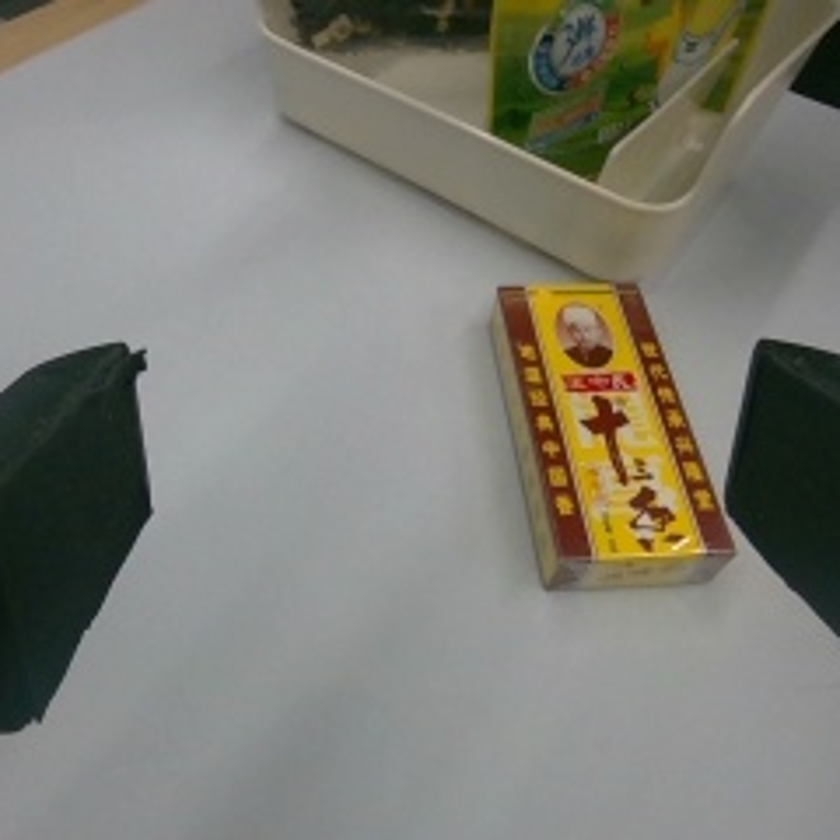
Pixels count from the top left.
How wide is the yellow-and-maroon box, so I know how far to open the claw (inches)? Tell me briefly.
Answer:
Somewhere near 2.4 inches.
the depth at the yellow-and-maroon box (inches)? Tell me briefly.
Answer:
Approximately 9.9 inches.
